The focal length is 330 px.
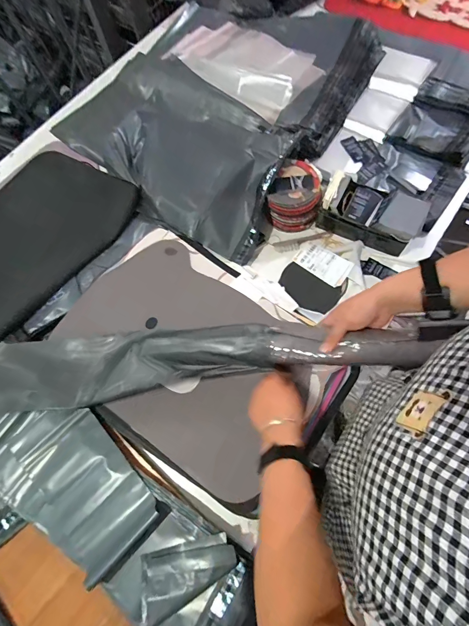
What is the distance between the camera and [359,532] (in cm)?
26.0

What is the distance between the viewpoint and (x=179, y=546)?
59.1cm

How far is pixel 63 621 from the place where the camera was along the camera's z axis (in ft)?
1.94

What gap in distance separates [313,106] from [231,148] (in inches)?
10.44

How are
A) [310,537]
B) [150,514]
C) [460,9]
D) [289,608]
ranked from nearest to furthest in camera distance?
[289,608]
[310,537]
[150,514]
[460,9]

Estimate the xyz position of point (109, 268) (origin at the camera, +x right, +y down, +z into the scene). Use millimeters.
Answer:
(-313, -112, 840)

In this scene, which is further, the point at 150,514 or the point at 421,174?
the point at 421,174

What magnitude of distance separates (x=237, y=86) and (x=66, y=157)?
22.44 inches

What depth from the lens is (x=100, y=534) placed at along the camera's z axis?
0.60 m

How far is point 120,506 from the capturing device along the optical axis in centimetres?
62.2

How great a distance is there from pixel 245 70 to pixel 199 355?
92.8 cm

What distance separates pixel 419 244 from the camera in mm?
813

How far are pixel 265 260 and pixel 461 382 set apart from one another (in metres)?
0.62

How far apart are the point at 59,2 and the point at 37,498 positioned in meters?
2.29

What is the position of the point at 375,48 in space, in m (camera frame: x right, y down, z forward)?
(0.422, -0.790, 1.000)

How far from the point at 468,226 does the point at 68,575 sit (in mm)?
2096

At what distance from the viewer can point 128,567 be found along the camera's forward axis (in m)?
0.58

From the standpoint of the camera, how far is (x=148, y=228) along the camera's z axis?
2.993ft

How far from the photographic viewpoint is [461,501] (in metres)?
0.20

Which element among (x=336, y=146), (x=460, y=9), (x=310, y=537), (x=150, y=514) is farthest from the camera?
(x=460, y=9)

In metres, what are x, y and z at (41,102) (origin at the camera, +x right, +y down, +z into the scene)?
(-1.102, -1.199, 1.908)

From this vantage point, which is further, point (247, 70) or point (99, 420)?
point (247, 70)

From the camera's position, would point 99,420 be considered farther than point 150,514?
Yes
